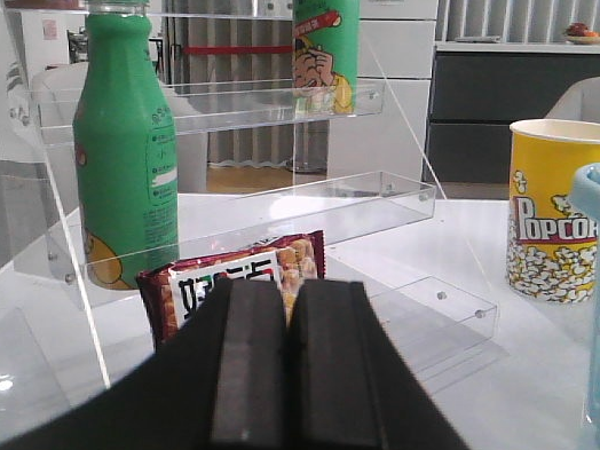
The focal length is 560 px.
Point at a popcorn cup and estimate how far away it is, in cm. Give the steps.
Pixel: (553, 239)
Edges: (564, 303), (576, 121)
Size in pixels = √((576 − 564)² + (303 − 121)²) = 182 px
True size ≈ 19.7 cm
Distance = focal length × true size ÷ size in pixels = 560 × 19.7 ÷ 182 = 60.6 cm
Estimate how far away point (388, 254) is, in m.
0.715
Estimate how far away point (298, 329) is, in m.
0.095
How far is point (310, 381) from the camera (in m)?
0.078
